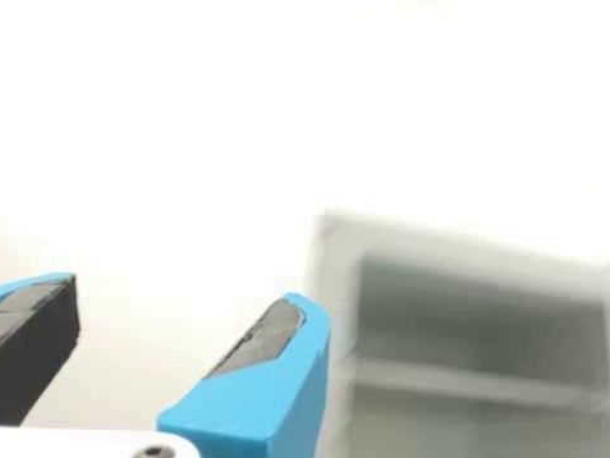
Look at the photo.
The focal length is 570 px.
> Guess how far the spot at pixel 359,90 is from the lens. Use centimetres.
41.3 centimetres
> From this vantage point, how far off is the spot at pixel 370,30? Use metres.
0.430 metres
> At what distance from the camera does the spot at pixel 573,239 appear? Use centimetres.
38.9 centimetres
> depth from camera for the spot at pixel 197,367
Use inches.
13.7 inches
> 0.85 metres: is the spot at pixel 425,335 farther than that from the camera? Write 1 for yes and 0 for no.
0
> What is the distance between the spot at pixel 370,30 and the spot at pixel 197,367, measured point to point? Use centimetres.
26.8 centimetres
